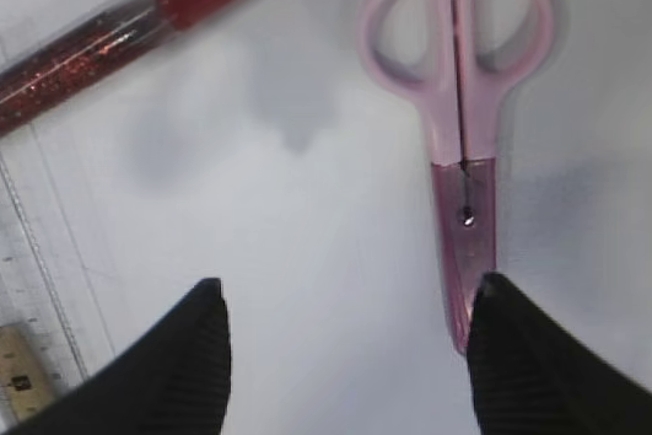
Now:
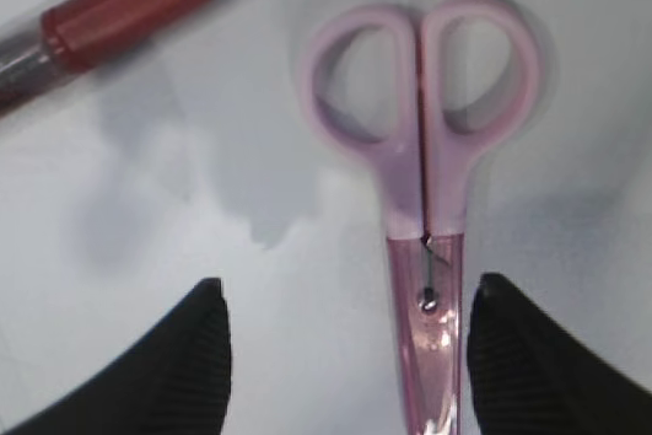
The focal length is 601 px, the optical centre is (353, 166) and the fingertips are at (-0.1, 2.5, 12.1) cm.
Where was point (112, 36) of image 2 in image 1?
out of view
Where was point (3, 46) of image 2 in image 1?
[123, 8]
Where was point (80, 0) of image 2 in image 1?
out of view
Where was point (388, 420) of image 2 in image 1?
[433, 325]
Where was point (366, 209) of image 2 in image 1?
[413, 140]
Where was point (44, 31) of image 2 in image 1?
out of view
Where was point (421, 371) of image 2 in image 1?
[462, 277]
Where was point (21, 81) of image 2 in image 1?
[138, 37]
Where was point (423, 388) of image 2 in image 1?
[463, 294]
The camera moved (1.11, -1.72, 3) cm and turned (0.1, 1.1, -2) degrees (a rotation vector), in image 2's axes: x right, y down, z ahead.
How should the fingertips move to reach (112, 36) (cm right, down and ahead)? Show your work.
Match in image 1: out of view, so can't triangulate
Estimated depth ≈ 12.1 cm
Right of the camera = (x - centre x) · depth / focal length = (112 - 353) · 12.1 / 601 = -4.9 cm
Down from the camera = (y - centre y) · depth / focal length = (36 - 166) · 12.1 / 601 = -2.6 cm
From the fingertips = (right, down, depth) - fingertips = (-4.9, -2.6, 12.1) - (-0.1, 2.5, 12.1) = (-4.8, -5.1, 0.0) cm
If I closed now, would that point be between the fingertips? no
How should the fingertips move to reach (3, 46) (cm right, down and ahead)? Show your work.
Match in image 1: (123, 8)
Lens distortion: small
With the camera's turn undone = (123, 8) rotated by (-0.1, -1.1, 2) degrees = (115, 0)
Shift in x = 115 - 3 = 112 px
Pixels from centre = 115 - 353 = -238 px
Depth = (focal length · move right - pixels from centre · move ahead) / shift = (601 · 1.11 - (-238) · 3) / 112 = (667.11 - (-714)) / 112 = 1381.11 / 112 = 12.3 cm
Right of the camera = (x - centre x) · depth / focal length = (3 - 353) · 12.3 / 601 = -7.2 cm
Down from the camera = (y - centre y) · depth / focal length = (46 - 166) · 12.3 / 601 = -2.5 cm
From the fingertips = (right, down, depth) - fingertips = (-7.2, -2.5, 12.3) - (-0.1, 2.5, 12.1) = (-7.1, -5.0, 0.2) cm
If I closed now, would that point be between the fingertips? no
